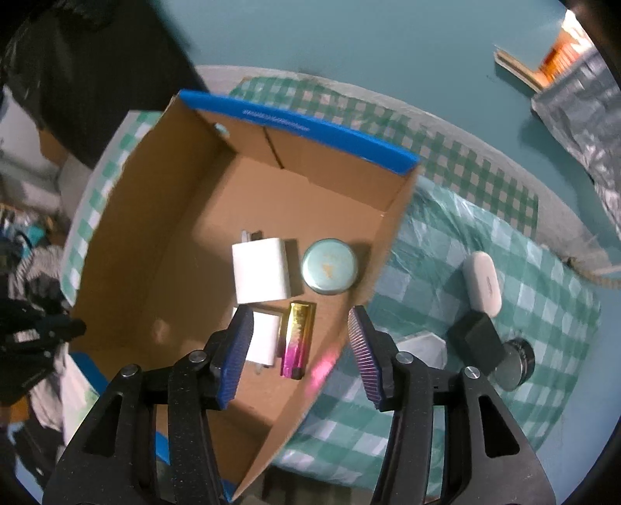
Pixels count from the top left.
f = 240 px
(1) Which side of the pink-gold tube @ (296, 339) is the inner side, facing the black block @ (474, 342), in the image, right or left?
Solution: right
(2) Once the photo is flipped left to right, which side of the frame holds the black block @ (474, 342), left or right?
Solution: left
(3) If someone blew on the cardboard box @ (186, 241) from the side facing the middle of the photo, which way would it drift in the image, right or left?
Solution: left
